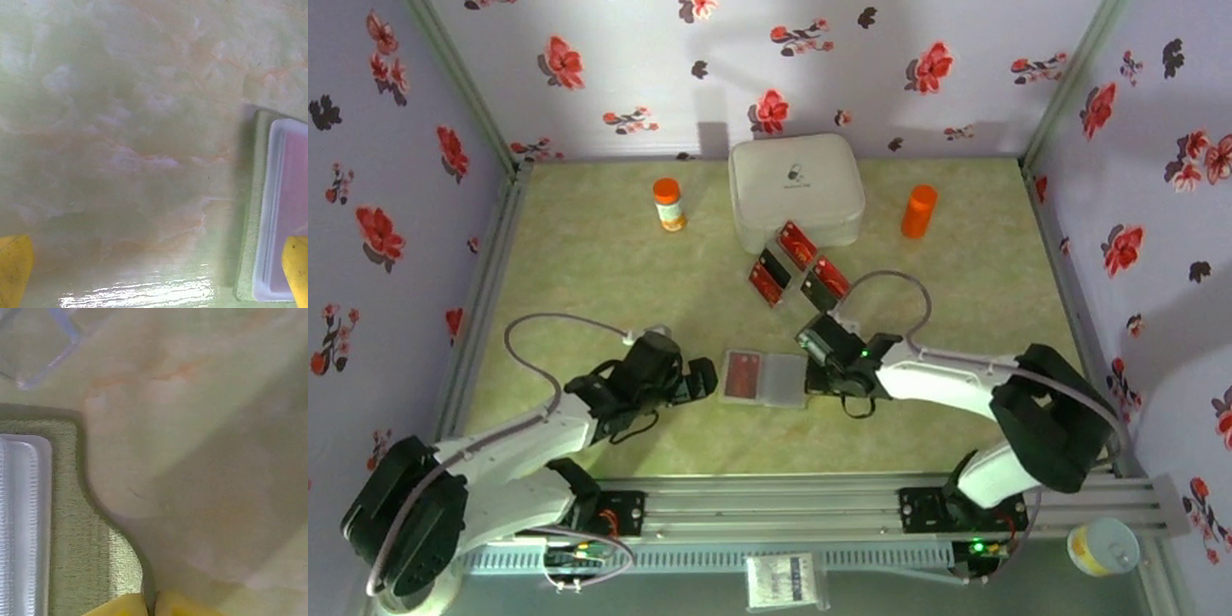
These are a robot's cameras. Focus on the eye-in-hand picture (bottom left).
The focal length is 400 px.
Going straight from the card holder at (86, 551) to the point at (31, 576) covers 2 cm.
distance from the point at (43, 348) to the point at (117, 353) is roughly 2 cm
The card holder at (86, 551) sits 11 cm from the camera.
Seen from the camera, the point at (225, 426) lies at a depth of 10 cm.
